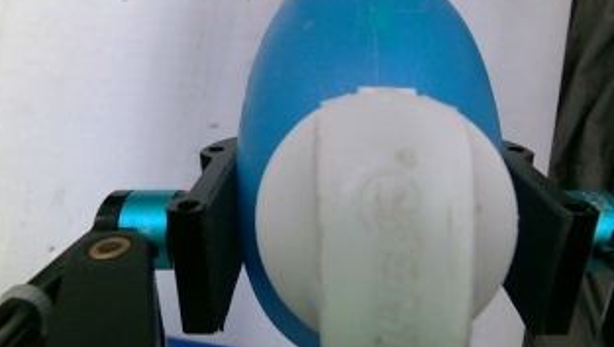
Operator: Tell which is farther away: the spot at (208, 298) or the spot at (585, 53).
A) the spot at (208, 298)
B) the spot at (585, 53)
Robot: B
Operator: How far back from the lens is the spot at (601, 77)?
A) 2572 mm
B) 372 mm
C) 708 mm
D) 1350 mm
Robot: B
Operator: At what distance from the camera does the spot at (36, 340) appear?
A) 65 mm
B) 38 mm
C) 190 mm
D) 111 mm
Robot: A
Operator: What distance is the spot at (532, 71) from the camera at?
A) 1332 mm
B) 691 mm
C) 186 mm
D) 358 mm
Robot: D
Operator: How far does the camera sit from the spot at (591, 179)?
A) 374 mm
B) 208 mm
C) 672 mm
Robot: A
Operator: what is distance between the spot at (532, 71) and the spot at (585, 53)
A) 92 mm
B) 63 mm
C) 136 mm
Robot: B
